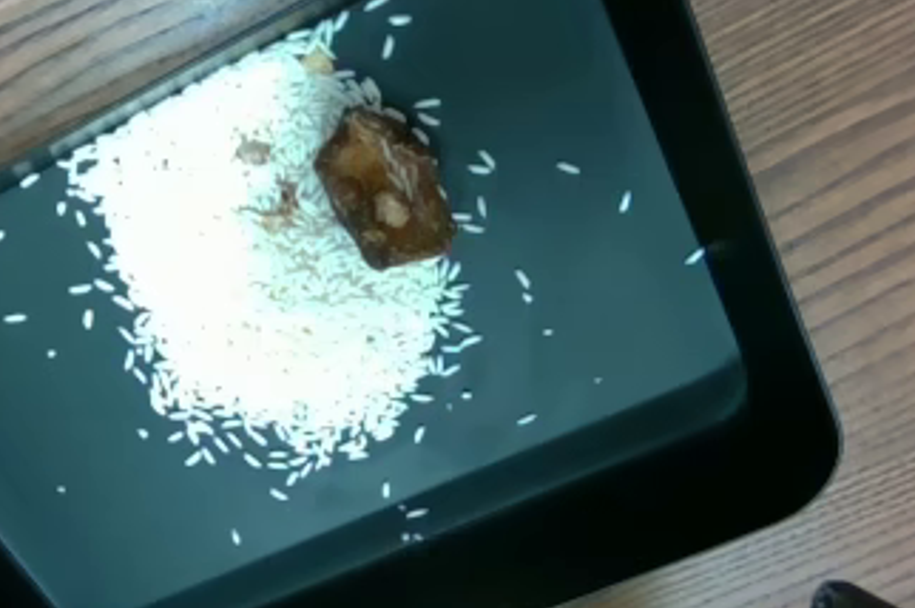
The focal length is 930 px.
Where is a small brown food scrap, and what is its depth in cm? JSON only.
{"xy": [376, 166], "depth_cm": 24.1}
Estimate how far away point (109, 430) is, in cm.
29.7
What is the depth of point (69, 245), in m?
0.272
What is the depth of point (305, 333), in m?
0.280
